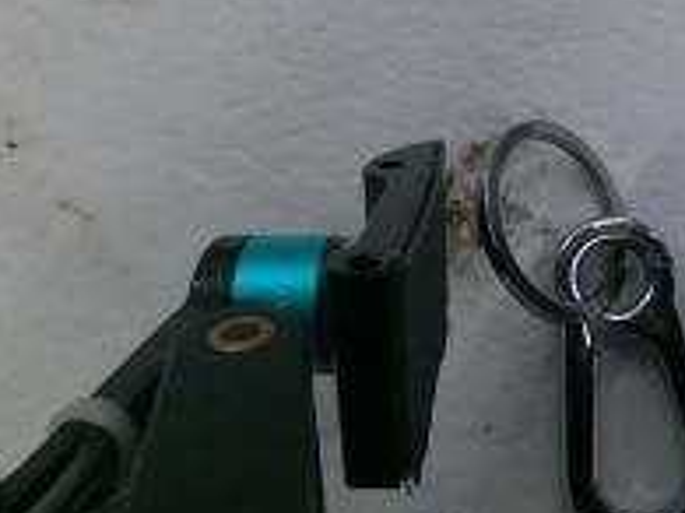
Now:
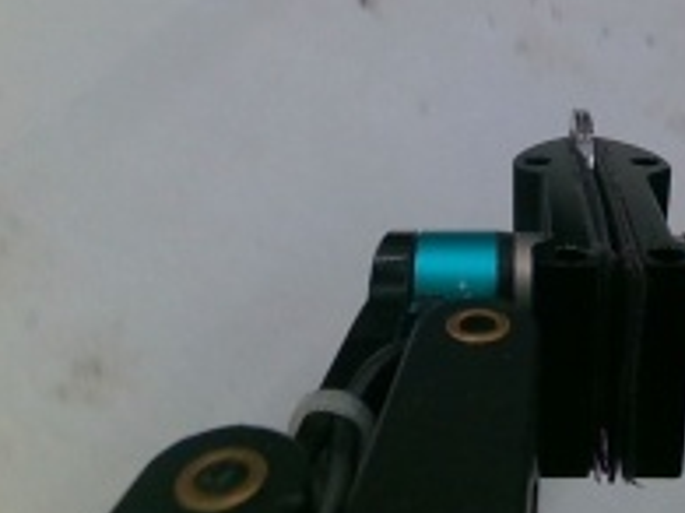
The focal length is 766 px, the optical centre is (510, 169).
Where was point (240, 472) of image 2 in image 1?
on the gripper
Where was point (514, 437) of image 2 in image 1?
on the gripper
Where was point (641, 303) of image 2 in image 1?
on the gripper
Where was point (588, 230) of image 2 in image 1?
on the gripper
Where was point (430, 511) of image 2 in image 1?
on the gripper
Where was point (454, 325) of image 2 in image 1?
on the gripper
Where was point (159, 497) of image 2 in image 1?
on the gripper
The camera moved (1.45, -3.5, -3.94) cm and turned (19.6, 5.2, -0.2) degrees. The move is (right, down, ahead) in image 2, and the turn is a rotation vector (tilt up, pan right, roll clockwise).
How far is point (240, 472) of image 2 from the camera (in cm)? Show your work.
In image 1: it moves with the camera, so can't triangulate
Estimated depth ~ 5.7 cm
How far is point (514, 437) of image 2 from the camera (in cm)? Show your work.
In image 1: it moves with the camera, so can't triangulate
Estimated depth ~ 5.8 cm
